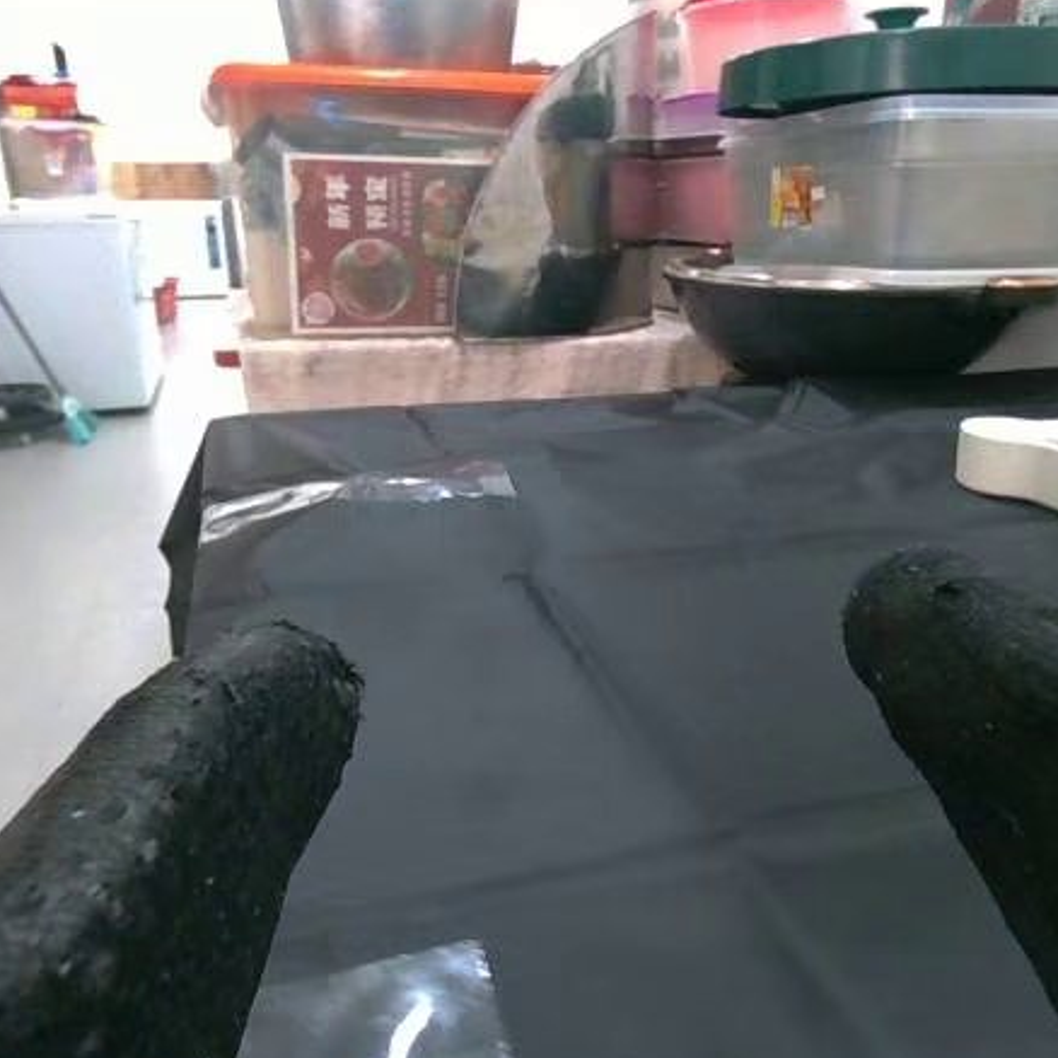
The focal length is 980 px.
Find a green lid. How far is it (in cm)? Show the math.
Location: (965, 59)
Edges: (897, 29), (902, 94)
Span in pixels = sqrt((902 - 897)**2 + (94 - 29)**2) = 65 px
Physical span ~ 5.1 cm
Depth = focal length * physical span / span in pixels = 980 * 5.1 / 65 = 76.9 cm
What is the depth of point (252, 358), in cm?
100.3
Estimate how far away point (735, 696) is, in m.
0.341
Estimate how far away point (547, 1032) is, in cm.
20.8
